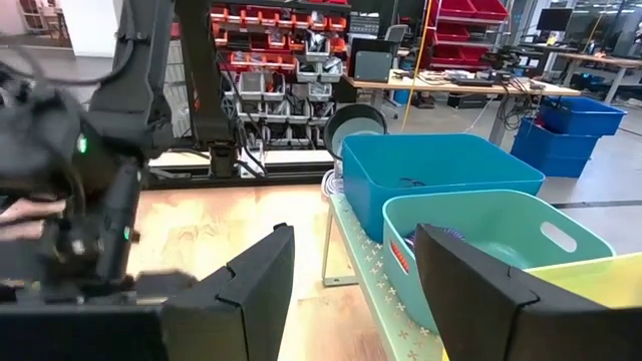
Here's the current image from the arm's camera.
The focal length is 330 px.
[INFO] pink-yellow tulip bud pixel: No pink-yellow tulip bud in view.
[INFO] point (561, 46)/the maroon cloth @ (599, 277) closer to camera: Not visible.
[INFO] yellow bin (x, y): (600, 282)
